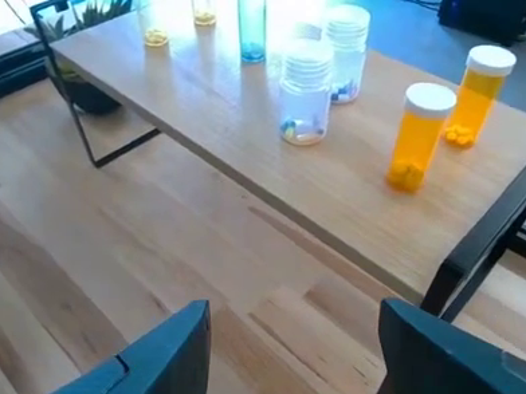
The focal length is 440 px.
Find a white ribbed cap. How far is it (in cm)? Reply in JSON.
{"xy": [491, 60], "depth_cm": 25.9}
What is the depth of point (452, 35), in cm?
243.3
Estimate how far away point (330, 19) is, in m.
0.30
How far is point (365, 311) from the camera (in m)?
0.39
